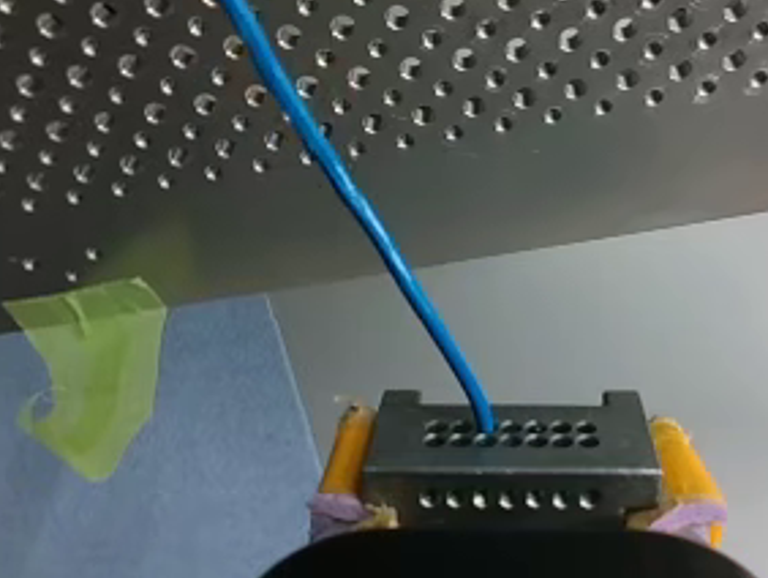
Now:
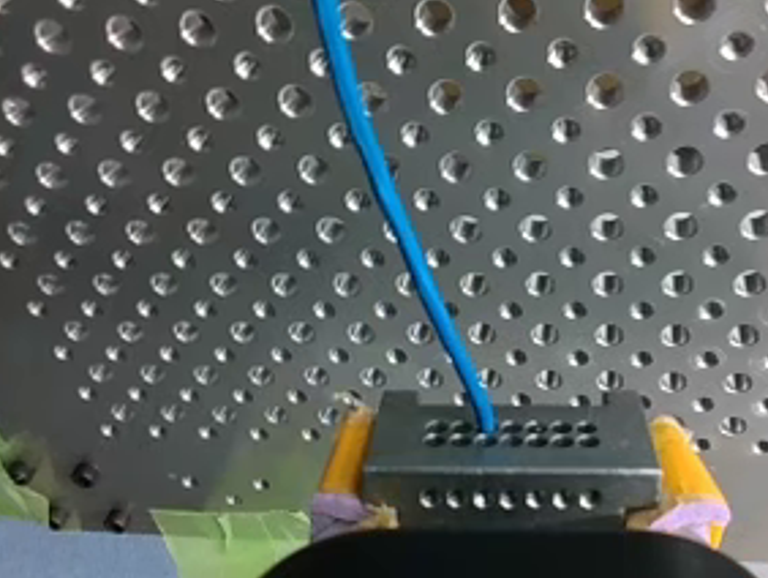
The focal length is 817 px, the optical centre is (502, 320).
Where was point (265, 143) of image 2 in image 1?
out of view
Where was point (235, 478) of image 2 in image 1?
[71, 253]
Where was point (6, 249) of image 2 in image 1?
out of view
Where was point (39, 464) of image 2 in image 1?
out of view
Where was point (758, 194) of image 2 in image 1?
out of view
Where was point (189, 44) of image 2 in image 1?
out of view
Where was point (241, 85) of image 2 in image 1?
out of view
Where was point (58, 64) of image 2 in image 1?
out of view
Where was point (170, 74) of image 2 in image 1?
out of view
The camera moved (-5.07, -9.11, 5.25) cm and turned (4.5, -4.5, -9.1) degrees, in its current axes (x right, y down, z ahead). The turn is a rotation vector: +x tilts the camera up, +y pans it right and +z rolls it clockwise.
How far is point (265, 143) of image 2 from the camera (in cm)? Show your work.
In image 1: out of view, so can't triangulate
Depth by eye ≈ 22.5 cm
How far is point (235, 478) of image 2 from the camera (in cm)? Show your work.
In image 1: (71, 253)
Lens distortion: small
With the camera's turn undone = (71, 253) rotated by (-4.5, 4.5, 9.1) degrees = (162, 259)
Disparity in y = 259 - 478 = -219 px
Pixels from centre = 259 - 320 = -61 px
Depth = (focal length · move down - pixels from centre · move ahead) / disparity = (817 · (-9.11) - (-61) · 5.25) / (-219) = (-7442.87 - (-320.25)) / (-219) = -7122.62 / (-219) = 32.5 cm
